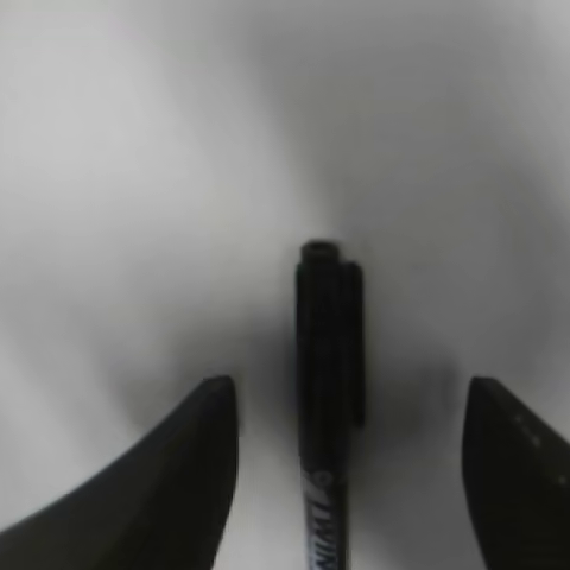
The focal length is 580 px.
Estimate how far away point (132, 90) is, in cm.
10.6
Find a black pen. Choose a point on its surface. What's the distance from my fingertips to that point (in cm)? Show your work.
Where the fingertips would meet: pixel (347, 417), depth: about 12.0 cm
Black pen: pixel (329, 282), depth: about 11.0 cm
Forward = object depth - fingertip depth = 11.0 - 12.0 = -1.0 cm
Right of the fingertips: about -0.4 cm
Down from the fingertips: about -2.8 cm
Straight-line distance = sqrt(forward^2 + right^2 + down^2) = sqrt((-1.0)^2 + (-0.4)^2 + (-2.8)^2) = 3.0 cm
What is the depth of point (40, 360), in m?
0.124
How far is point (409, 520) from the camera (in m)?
0.143
